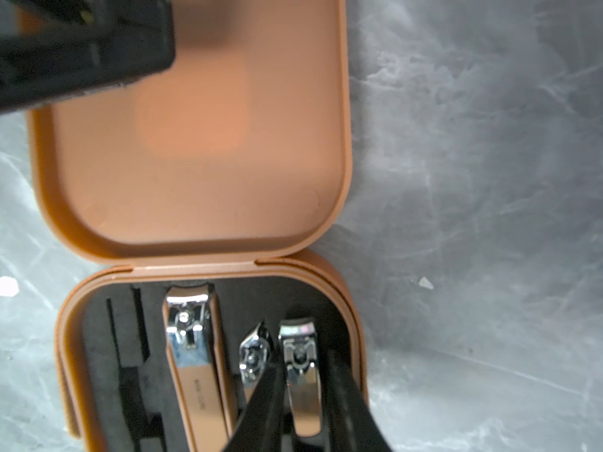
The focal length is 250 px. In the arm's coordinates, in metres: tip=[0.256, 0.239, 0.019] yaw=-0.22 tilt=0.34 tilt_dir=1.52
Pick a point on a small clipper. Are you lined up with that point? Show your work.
Small clipper: pixel (301, 390)
Spot straight below the gripper: (295, 366)
Error right in the image ≈ 0.003 m
Error up in the image ≈ -0.002 m
Image right, in the arm's axes = (cos(yaw), sin(yaw)) = (cos(-0.22), sin(-0.22)) = (0.976, -0.218)
Image up, in the arm's axes = (-sin(yaw), cos(yaw)) = (0.218, 0.976)
Move = error right × image right + error up × image up = 0.003 × (0.976, -0.218) + (-0.002) × (0.218, 0.976) = (0.002, -0.003) m
New position = tip + move = (0.256, 0.239) + (0.002, -0.003) = (0.258, 0.236) m
Length of the move = √(0.002² + (-0.003)²) = 0.004 m
Lined up (within 0.02 m)? 0.004 < 0.02, so yes
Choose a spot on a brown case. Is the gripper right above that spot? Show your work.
Brown case: pixel (199, 188)
Spot straight below the gripper: (295, 366)
Error right in the image ≈ -0.035 m
Error up in the image ≈ 0.062 m
Image right, in the arm's axes = (cos(yaw), sin(yaw)) = (cos(-0.22), sin(-0.22)) = (0.976, -0.218)
Image up, in the arm's axes = (-sin(yaw), cos(yaw)) = (0.218, 0.976)
Move = error right × image right + error up × image up = -0.035 × (0.976, -0.218) + 0.062 × (0.218, 0.976) = (-0.021, 0.068) m
New position = tip + move = (0.256, 0.239) + (-0.021, 0.068) = (0.235, 0.307) m
Length of the move = √((-0.021)² + 0.068²) = 0.071 m
Lined up (within 0.02 m)? 0.071 ≥ 0.02, so no
